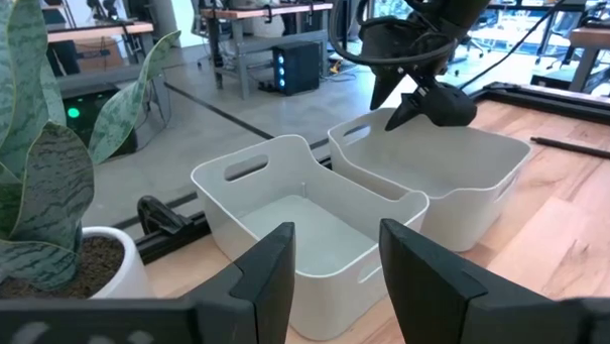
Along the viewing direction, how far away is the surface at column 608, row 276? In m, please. 0.293 metres
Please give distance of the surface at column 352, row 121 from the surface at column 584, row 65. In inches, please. 71.5 inches
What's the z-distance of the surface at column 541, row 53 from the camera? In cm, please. 365.4 centimetres
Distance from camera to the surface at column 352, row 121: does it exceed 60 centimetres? no
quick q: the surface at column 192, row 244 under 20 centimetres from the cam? no
